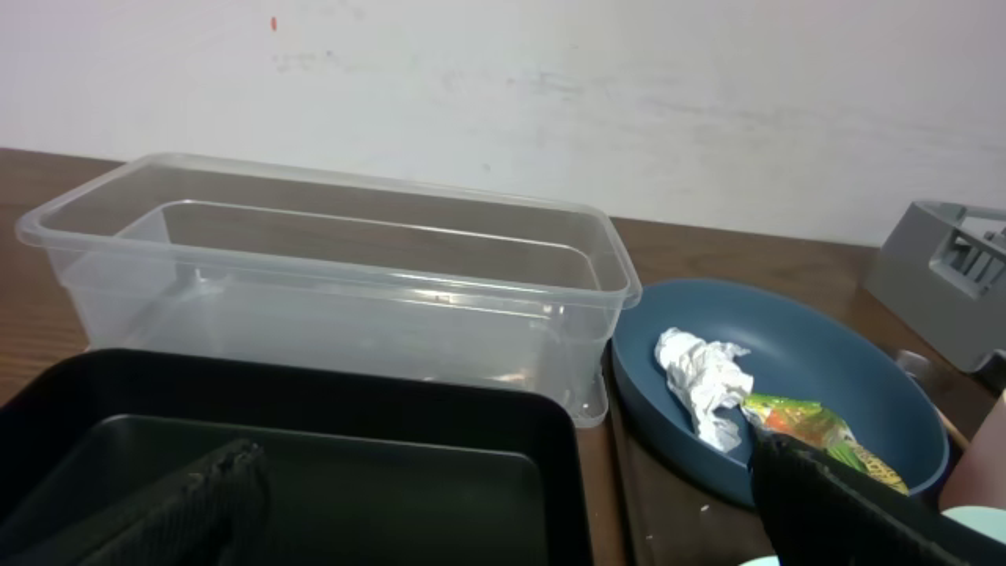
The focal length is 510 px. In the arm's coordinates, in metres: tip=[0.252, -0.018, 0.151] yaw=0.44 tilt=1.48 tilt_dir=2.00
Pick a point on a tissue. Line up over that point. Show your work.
Tissue: pixel (703, 378)
Where the gripper would land: below the image
Offset right in the image ≈ 0.151 m
Offset up in the image ≈ 0.191 m
Image right, in the arm's axes = (cos(yaw), sin(yaw)) = (cos(0.44), sin(0.44)) = (0.905, 0.426)
Image up, in the arm's axes = (-sin(yaw), cos(yaw)) = (-0.426, 0.905)
Move = offset right × image right + offset up × image up = 0.151 × (0.905, 0.426) + 0.191 × (-0.426, 0.905) = (0.055, 0.237) m
Goal = tip + move = (0.252, -0.018) + (0.055, 0.237) = (0.307, 0.219) m
Length of the move = √(0.055² + 0.237²) = 0.243 m
Already lined up (within 0.02 m)? 0.243 ≥ 0.02, so no
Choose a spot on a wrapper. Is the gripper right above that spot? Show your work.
Wrapper: pixel (818, 428)
Where the gripper would land: below the image
Offset right in the image ≈ 0.215 m
Offset up in the image ≈ 0.159 m
Image right, in the arm's axes = (cos(yaw), sin(yaw)) = (cos(0.44), sin(0.44)) = (0.905, 0.426)
Image up, in the arm's axes = (-sin(yaw), cos(yaw)) = (-0.426, 0.905)
Move = offset right × image right + offset up × image up = 0.215 × (0.905, 0.426) + 0.159 × (-0.426, 0.905) = (0.127, 0.235) m
Goal = tip + move = (0.252, -0.018) + (0.127, 0.235) = (0.379, 0.217) m
Length of the move = √(0.127² + 0.235²) = 0.267 m
Lined up (within 0.02 m)? 0.267 ≥ 0.02, so no
